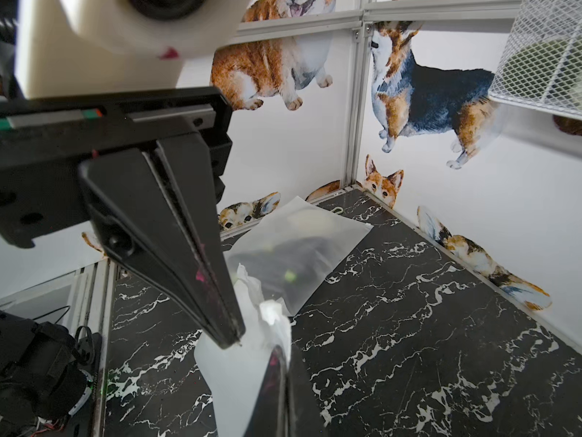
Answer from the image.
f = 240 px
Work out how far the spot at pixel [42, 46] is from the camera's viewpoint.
approx. 76 millimeters

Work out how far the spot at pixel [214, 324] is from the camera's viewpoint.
approx. 89 millimeters

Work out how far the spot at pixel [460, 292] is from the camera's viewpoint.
approx. 483 millimeters

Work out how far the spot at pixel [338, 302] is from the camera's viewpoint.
approx. 484 millimeters

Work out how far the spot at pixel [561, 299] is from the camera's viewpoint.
approx. 421 millimeters

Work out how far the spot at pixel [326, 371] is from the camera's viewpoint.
approx. 392 millimeters

